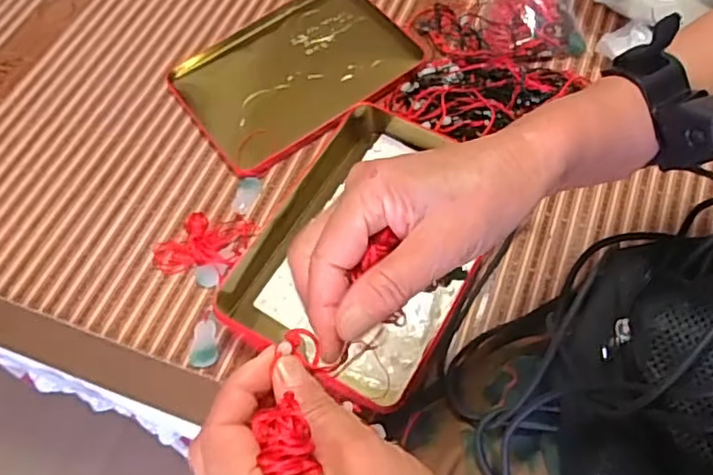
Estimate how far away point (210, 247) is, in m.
0.590
